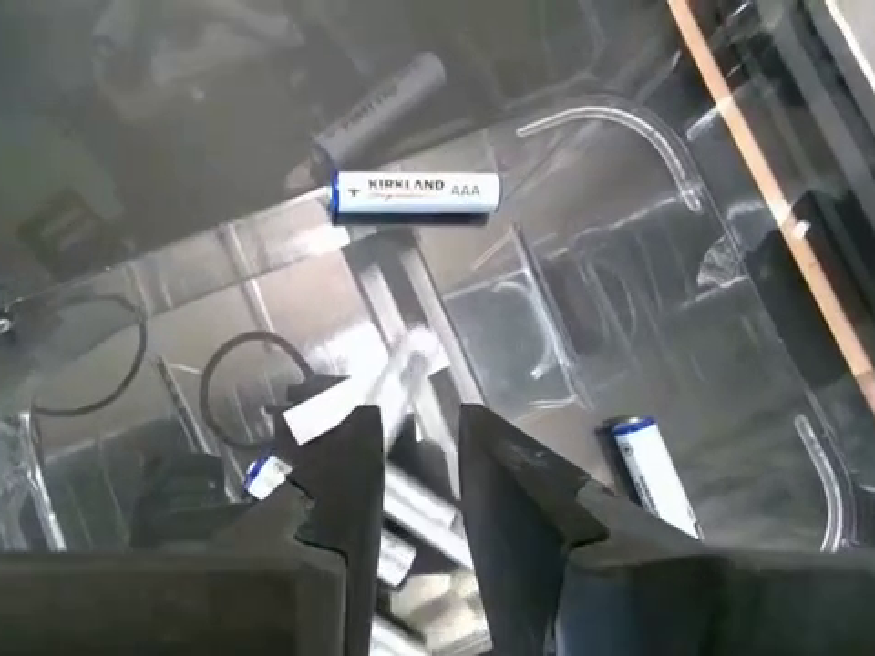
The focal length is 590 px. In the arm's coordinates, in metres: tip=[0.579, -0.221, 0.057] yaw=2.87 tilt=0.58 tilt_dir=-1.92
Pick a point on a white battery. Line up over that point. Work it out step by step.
White battery: at (637, 436)
Where the gripper would land: (390, 441)
Offset right in the image ≈ 0.061 m
Offset up in the image ≈ 0.000 m
Image right, in the arm's axes = (cos(yaw), sin(yaw)) = (cos(2.87), sin(2.87)) = (-0.963, 0.268)
Image up, in the arm's axes = (-sin(yaw), cos(yaw)) = (-0.268, -0.963)
Move = offset right × image right + offset up × image up = 0.061 × (-0.963, 0.268) + 0.000 × (-0.268, -0.963) = (-0.059, 0.016) m
Goal = tip + move = (0.579, -0.221) + (-0.059, 0.016) = (0.520, -0.205) m
Length of the move = √((-0.059)² + 0.016²) = 0.061 m
Lined up already (within 0.02 m)? 0.061 ≥ 0.02, so no
